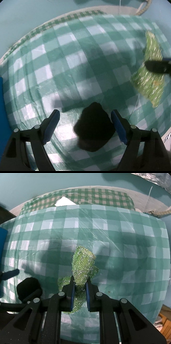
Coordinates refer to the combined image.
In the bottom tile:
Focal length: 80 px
Between the bench at pixel column 129, row 241 and the green sparkly scrubbing cloth at pixel column 82, row 266, the greater distance from the camera belongs to the bench.
The depth of the spot at column 87, row 263 is 9.9 cm.
Measured from the camera, the spot at column 28, row 285 is 13.7 cm away.
The depth of the spot at column 82, row 231 is 17.6 cm.
From where the picture was taken, the spot at column 78, row 228 is about 17.7 cm away.
